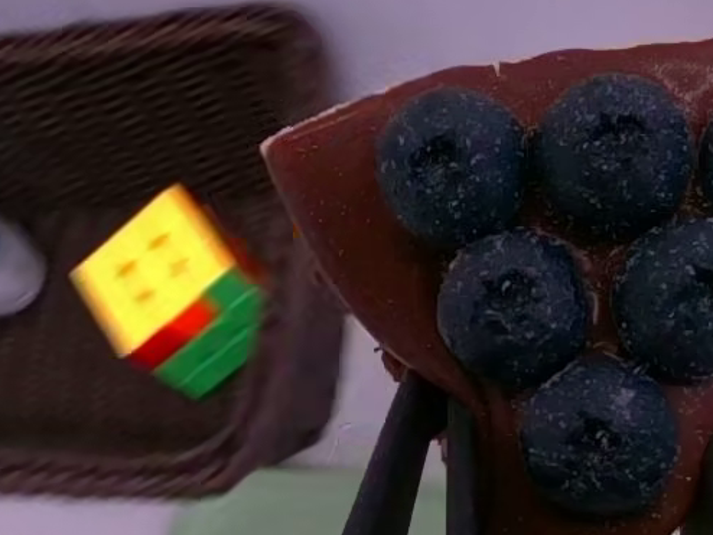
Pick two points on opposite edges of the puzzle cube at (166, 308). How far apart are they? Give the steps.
Physical size ≈ 6.0 cm
Opposite edges: (117, 351), (231, 254)
Apparent size = sqrt((231 - 117)^2 + (351 - 254)^2) = 150 px
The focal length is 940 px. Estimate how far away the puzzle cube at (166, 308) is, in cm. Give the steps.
Depth = focal length * physical size / apparent size = 940 * 6.0 / 150 = 37.6 cm
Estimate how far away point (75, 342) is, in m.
0.469
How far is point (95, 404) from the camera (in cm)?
45.3
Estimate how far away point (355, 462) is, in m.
0.409
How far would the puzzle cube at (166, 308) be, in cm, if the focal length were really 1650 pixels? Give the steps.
Depth = focal length * physical size / apparent size = 1650 * 6.0 / 150 = 66.0 cm
